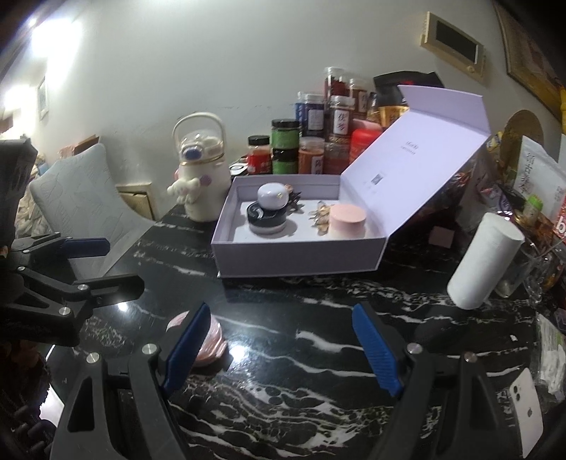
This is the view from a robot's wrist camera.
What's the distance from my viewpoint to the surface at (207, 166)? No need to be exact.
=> Roughly 0.33 m.
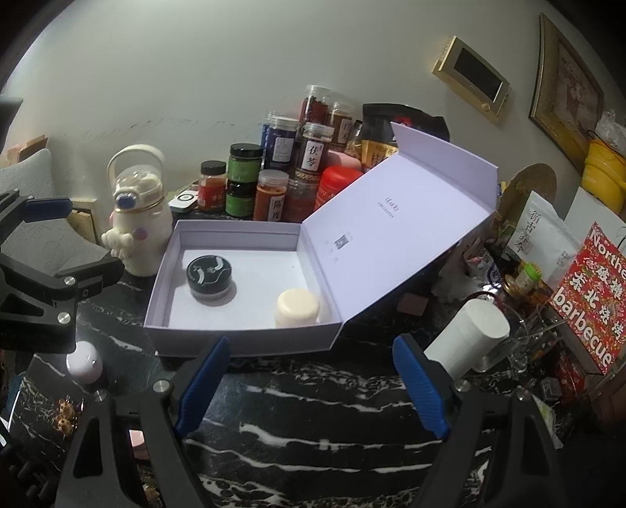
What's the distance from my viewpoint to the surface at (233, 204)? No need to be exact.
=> Roughly 0.50 m.
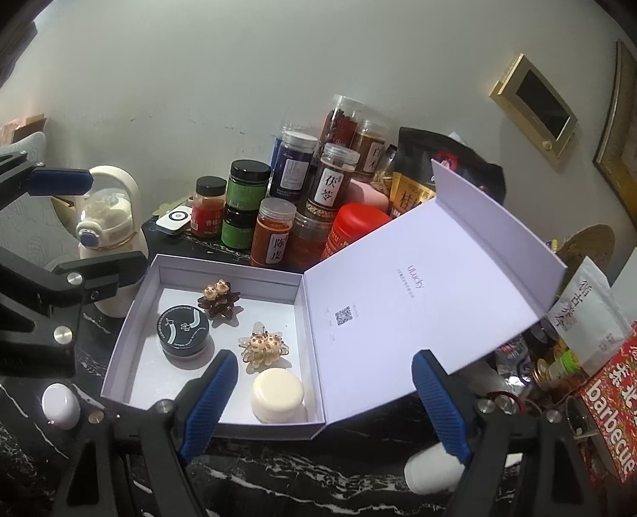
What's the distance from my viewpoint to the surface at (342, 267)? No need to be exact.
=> Roughly 0.34 m.
